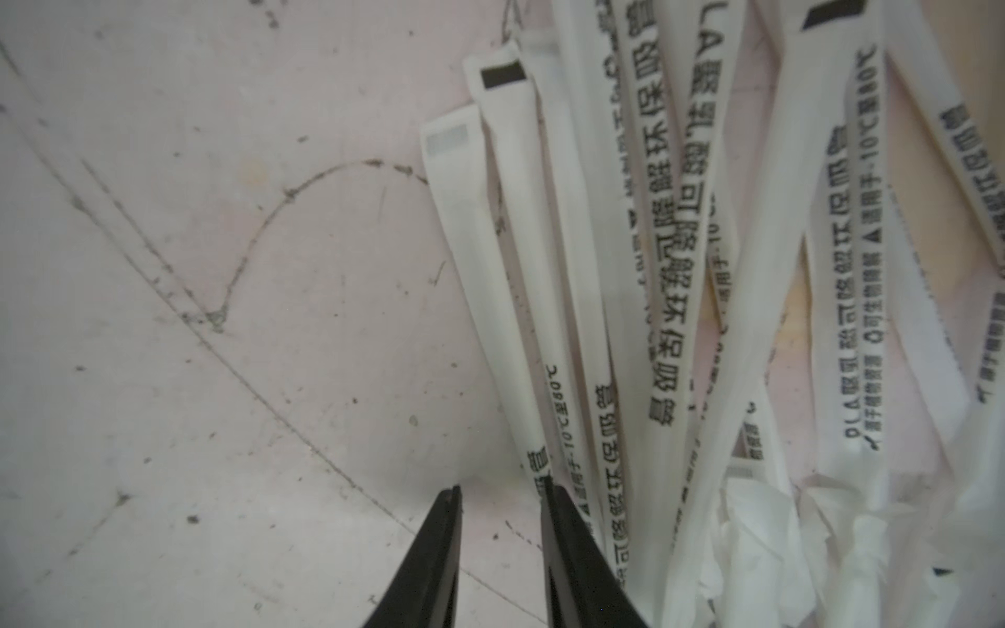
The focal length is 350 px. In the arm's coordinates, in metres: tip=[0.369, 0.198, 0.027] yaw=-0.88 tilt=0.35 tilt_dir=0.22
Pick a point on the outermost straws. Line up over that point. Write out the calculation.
Outermost straws: at (480, 231)
Going straight down, the gripper lands at: (493, 485)
Gap right in the picture ≈ -0.005 m
Gap up in the picture ≈ 0.069 m
Picture right, in the arm's axes = (cos(yaw), sin(yaw)) = (cos(-0.88), sin(-0.88)) = (0.637, -0.771)
Picture up, in the arm's axes = (-sin(yaw), cos(yaw)) = (0.771, 0.637)
Move = gap right * picture right + gap up * picture up = -0.005 * (0.637, -0.771) + 0.069 * (0.771, 0.637) = (0.050, 0.048) m
Goal = tip + move = (0.369, 0.198) + (0.050, 0.048) = (0.419, 0.246) m
Distance to move = sqrt(0.050^2 + 0.048^2) = 0.069 m
Lined up already (within 0.02 m)? 0.069 >= 0.02, so no
